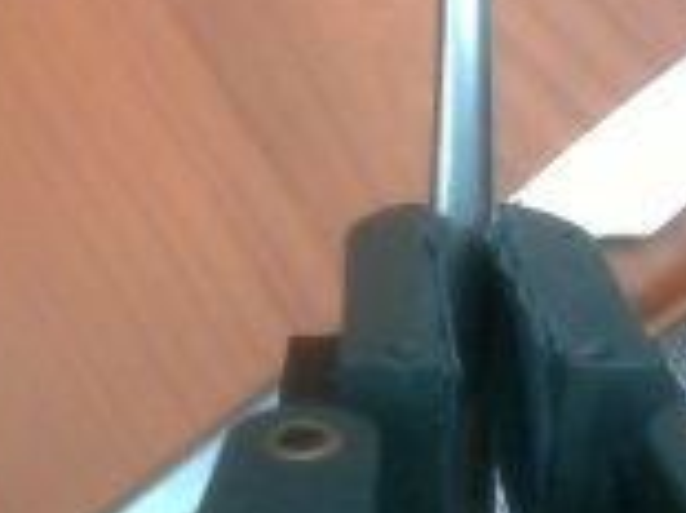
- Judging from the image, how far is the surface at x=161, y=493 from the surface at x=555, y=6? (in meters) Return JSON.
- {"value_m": 0.117}
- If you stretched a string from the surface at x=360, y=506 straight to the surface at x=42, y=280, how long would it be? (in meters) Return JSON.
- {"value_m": 0.134}
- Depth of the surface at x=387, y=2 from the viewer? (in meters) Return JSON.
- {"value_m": 0.189}
